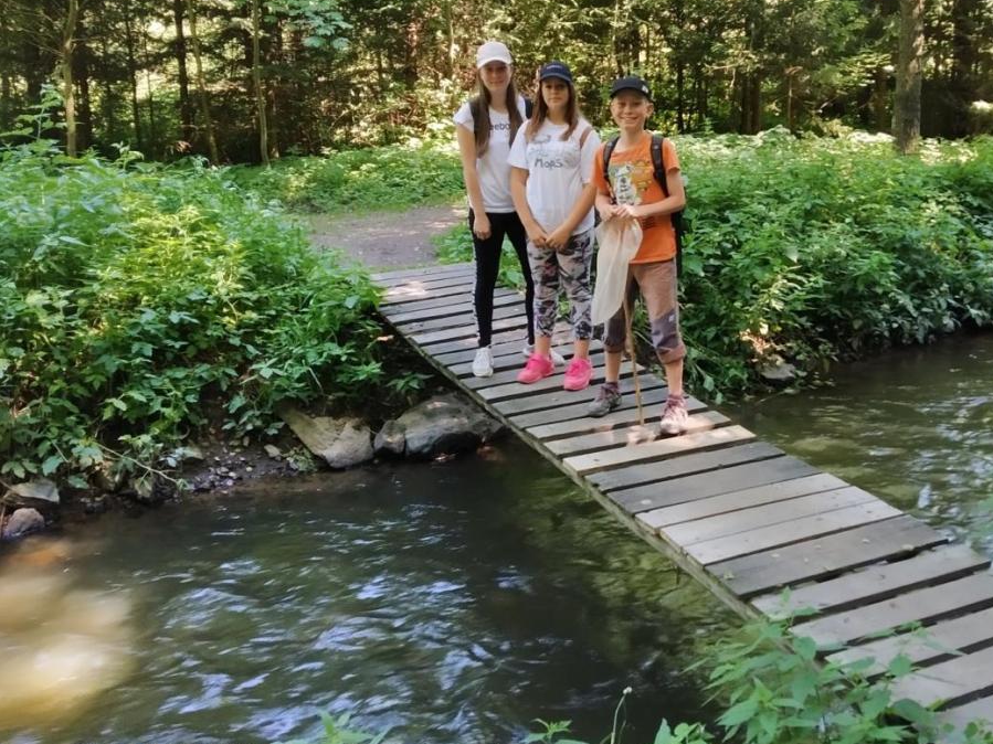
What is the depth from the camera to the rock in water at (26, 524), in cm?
628.1
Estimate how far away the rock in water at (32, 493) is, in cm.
644.5
